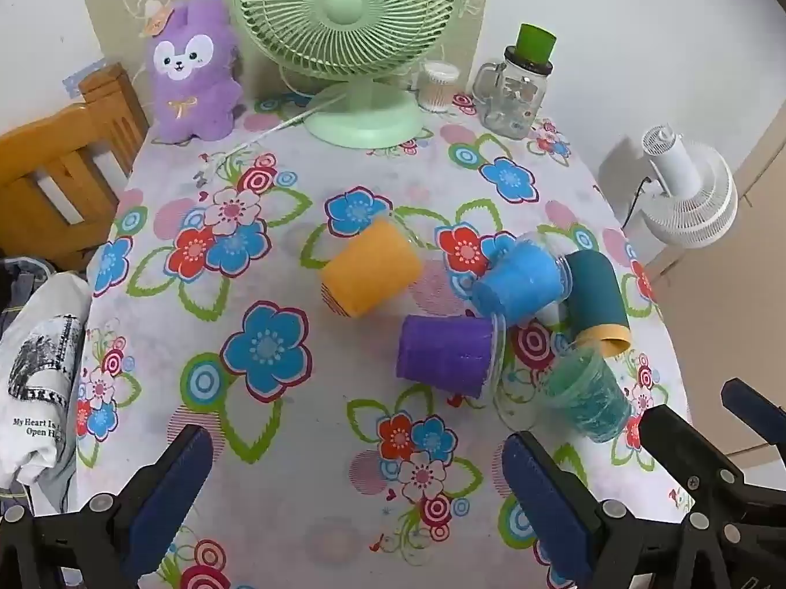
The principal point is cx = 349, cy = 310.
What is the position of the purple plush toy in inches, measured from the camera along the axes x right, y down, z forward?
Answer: (-8.3, -13.2, 13.8)
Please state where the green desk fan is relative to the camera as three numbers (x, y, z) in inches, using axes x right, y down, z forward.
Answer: (-0.1, -11.0, 9.6)
